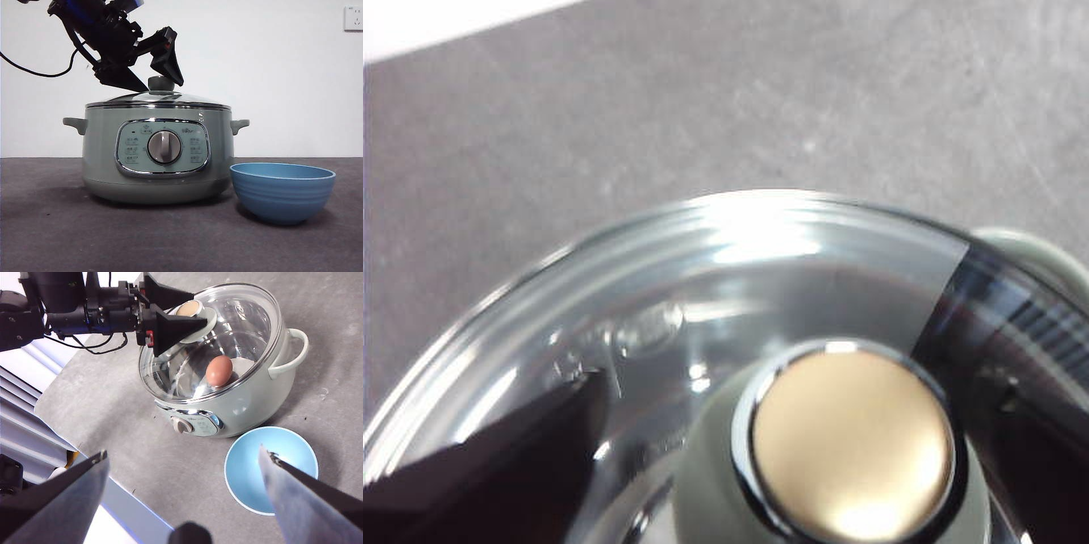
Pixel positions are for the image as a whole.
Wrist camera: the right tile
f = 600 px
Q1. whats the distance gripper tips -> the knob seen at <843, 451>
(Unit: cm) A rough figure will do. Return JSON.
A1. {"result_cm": 2}

